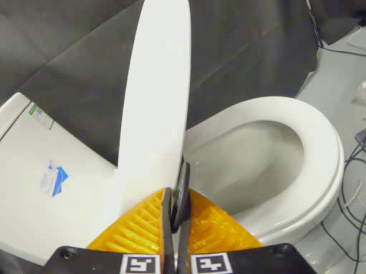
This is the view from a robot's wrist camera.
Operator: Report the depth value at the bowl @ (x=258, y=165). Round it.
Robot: The bowl @ (x=258, y=165) sits about 19 inches away.
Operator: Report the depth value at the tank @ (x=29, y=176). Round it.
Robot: The tank @ (x=29, y=176) sits about 13 inches away.
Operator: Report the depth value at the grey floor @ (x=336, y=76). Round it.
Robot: The grey floor @ (x=336, y=76) sits about 33 inches away.
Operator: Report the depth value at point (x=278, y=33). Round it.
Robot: Point (x=278, y=33) sits about 30 inches away.
